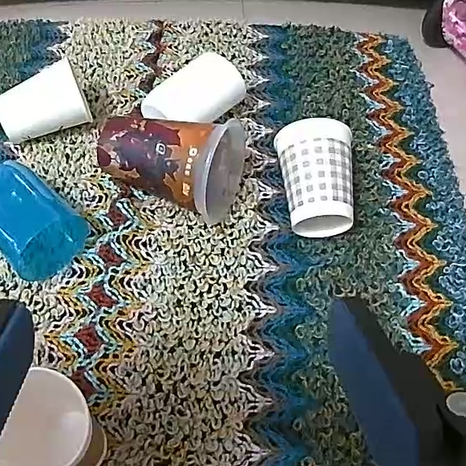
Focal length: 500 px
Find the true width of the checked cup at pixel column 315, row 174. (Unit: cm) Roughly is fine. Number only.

6

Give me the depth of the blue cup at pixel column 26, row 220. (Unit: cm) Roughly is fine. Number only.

37

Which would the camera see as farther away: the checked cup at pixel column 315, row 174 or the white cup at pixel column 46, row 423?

checked cup

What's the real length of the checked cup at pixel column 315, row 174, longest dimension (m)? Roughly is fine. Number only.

0.10

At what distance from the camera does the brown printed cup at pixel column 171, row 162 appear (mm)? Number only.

389

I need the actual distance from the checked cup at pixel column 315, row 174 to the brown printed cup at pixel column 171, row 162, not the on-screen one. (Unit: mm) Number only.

115

